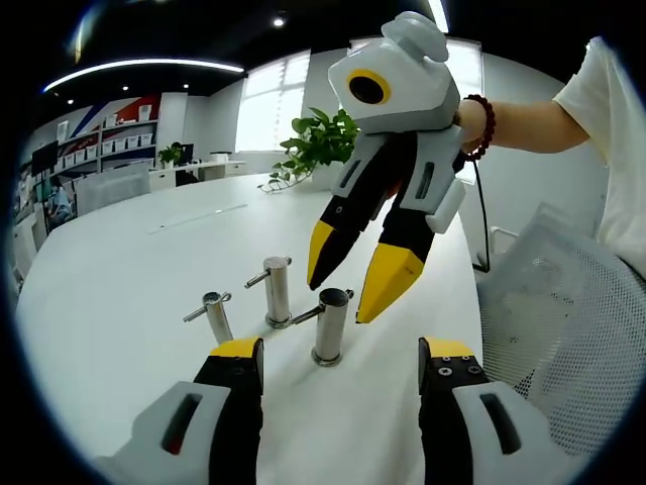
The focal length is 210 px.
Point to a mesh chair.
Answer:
(565, 323)

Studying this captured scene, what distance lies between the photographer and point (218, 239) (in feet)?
1.098

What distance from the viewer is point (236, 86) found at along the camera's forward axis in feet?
10.514

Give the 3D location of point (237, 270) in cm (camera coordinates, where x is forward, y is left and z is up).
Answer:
(26.1, 13.2, -3.1)

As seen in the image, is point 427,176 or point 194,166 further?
point 194,166

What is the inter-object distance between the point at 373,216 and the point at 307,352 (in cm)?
12.5

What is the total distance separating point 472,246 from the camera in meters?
2.144

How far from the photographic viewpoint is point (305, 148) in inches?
30.30

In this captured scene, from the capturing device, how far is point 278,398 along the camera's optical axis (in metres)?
0.119

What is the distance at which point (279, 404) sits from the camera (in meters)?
0.114

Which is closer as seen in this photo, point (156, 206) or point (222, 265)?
point (222, 265)

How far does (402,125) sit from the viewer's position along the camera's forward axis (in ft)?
0.402

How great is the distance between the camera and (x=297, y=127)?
0.813 meters

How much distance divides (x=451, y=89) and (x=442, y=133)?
31mm

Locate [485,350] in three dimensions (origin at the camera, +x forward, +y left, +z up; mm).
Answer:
(180, -167, -117)

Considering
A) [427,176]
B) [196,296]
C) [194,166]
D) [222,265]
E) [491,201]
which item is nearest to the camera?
[427,176]

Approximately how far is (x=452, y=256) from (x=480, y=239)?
2.208 meters

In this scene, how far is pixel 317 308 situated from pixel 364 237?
0.300 m
